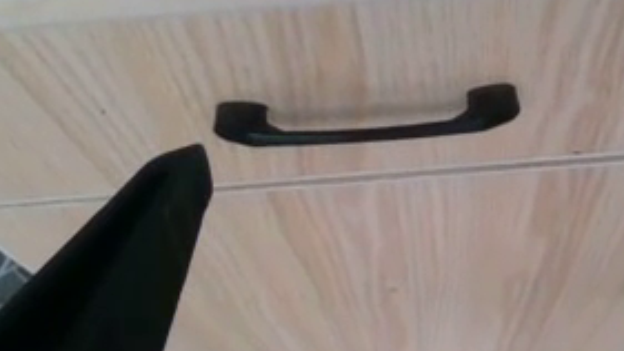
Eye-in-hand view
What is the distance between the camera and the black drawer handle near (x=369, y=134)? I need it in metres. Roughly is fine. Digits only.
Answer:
0.30
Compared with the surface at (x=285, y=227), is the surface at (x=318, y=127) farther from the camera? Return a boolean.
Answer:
false
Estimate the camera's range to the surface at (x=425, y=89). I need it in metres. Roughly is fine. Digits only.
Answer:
0.30
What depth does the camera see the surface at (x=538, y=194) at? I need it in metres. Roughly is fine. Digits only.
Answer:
0.38
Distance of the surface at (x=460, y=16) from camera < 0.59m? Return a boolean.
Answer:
true
